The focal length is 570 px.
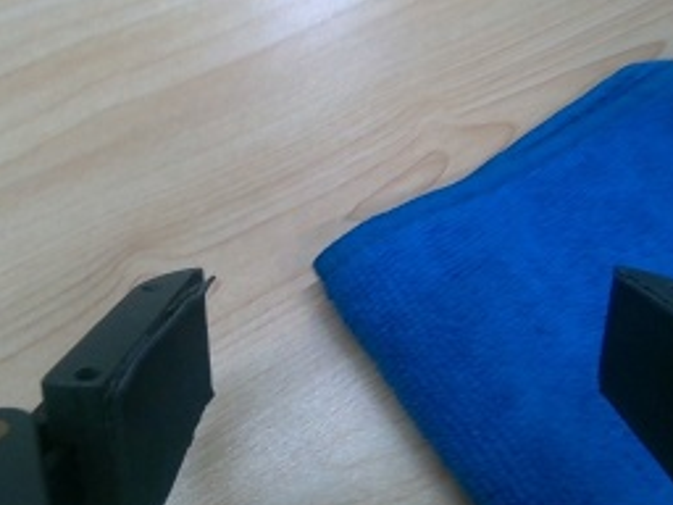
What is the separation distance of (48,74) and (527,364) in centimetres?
15.4

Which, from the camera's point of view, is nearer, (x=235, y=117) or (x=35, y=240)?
(x=35, y=240)

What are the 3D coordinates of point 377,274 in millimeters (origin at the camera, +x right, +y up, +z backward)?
(10, -5, -136)

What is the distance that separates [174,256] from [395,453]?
0.234 feet

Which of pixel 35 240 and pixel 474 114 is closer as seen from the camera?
pixel 35 240

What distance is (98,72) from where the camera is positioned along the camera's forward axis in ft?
0.556

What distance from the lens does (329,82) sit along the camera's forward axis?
17.5cm

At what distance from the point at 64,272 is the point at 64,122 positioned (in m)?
0.047

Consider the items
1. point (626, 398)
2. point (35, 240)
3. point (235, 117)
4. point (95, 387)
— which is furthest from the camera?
point (235, 117)

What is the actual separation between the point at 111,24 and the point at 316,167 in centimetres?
8.1

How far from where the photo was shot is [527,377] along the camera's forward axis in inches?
5.11

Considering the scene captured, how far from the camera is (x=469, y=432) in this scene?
0.406 feet

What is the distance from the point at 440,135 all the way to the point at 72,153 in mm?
103

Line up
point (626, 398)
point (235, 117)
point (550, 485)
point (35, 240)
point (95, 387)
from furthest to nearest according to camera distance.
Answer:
point (235, 117)
point (35, 240)
point (550, 485)
point (626, 398)
point (95, 387)

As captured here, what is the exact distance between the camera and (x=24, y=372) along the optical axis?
0.127 m

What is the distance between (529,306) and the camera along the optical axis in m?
0.138

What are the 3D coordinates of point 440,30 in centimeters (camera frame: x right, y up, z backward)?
(3.4, 7.3, -19.0)

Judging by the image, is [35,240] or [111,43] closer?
[35,240]

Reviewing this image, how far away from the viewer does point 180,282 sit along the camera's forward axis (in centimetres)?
8.5

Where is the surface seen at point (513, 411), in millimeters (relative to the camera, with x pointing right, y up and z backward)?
(40, -36, -126)

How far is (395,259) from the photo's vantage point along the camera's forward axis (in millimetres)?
138

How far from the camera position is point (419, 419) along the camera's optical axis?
0.415ft

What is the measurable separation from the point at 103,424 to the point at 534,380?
0.099 meters
